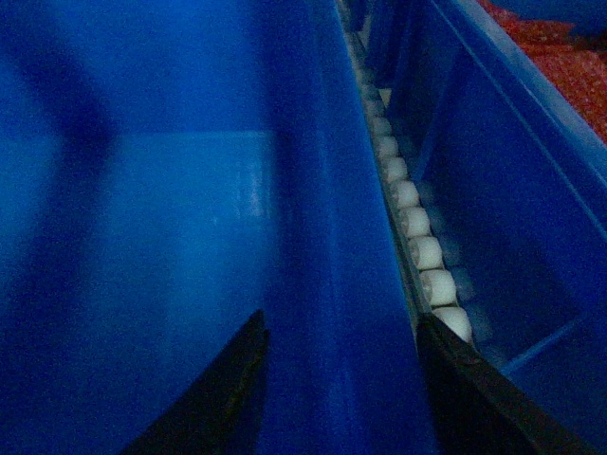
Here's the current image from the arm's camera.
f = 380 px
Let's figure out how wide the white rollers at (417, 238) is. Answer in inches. My estimate is 1.1 in.
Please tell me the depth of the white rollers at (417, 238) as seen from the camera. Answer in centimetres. About 34.2 cm from the camera.
